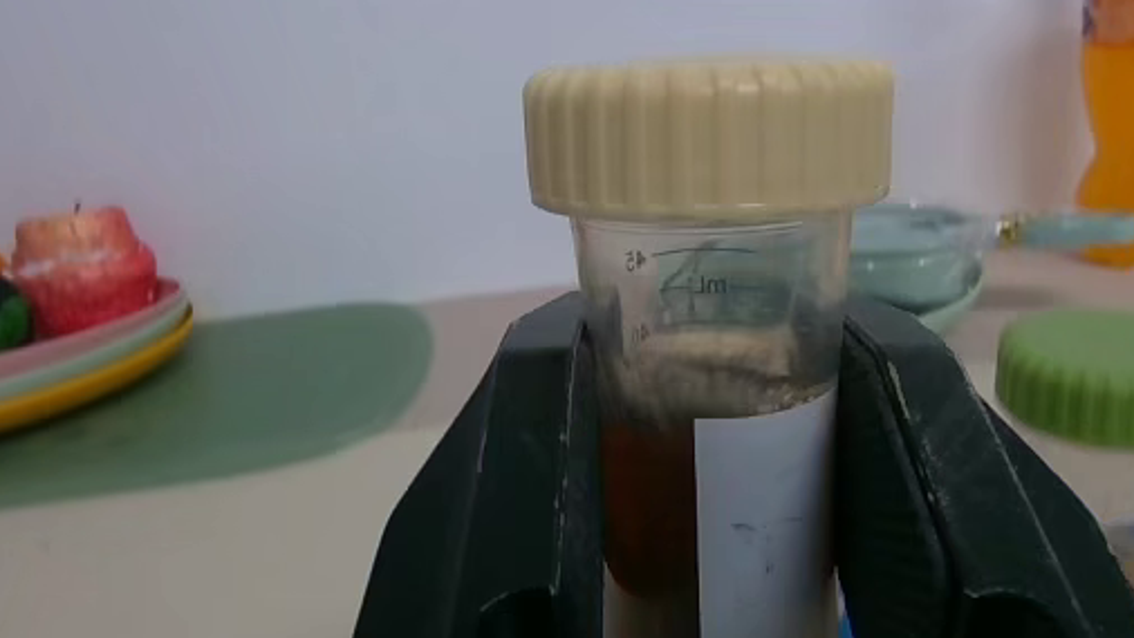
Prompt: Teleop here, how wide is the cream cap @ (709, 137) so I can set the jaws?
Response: 1.3 cm

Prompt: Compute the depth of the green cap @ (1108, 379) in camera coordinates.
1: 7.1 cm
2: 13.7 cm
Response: 2

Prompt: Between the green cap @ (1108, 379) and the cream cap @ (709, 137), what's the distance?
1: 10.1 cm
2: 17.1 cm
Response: 1

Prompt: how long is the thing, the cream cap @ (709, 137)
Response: 3.1 cm

